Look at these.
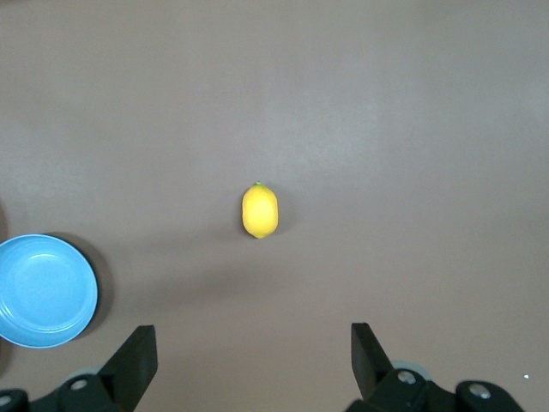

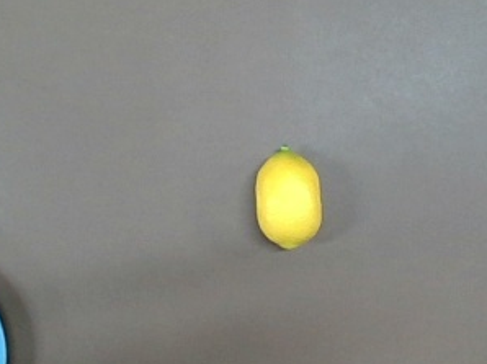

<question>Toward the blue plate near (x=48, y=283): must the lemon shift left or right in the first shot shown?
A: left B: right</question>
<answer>A</answer>
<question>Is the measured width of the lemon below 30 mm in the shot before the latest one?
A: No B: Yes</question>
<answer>A</answer>
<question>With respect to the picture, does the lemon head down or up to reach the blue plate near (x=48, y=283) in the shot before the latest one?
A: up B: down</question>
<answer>B</answer>
